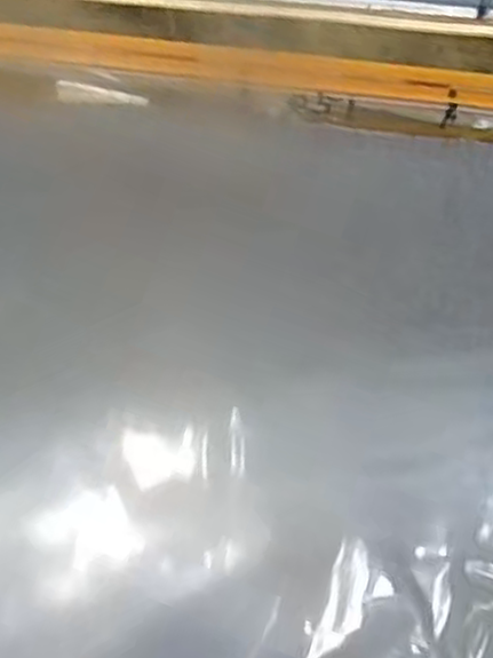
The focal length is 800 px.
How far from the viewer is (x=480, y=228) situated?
0.399m

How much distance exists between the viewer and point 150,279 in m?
0.381

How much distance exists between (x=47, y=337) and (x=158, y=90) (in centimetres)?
13.9

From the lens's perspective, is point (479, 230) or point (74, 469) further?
point (479, 230)

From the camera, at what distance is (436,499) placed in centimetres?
34.9

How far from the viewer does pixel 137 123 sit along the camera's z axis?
1.330ft

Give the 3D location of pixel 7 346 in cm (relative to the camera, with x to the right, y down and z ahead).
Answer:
(-11.1, 0.8, 36.9)

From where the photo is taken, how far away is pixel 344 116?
402 millimetres

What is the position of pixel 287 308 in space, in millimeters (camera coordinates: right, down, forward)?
(19, -10, 380)

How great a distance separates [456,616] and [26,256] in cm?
24.1

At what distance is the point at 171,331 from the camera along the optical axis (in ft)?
1.221

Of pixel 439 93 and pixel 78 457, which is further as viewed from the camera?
pixel 439 93

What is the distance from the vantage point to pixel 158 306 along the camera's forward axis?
1.233 ft

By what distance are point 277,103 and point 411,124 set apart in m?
0.068

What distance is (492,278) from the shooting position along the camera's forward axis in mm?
388

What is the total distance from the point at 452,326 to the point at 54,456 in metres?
0.187

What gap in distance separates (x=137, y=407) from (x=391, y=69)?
0.661 feet

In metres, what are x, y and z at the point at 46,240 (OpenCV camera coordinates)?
(-0.098, -0.043, 0.385)

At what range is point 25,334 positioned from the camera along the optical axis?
370 mm

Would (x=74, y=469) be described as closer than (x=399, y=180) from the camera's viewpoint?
Yes

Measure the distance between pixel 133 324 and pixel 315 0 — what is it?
166 mm
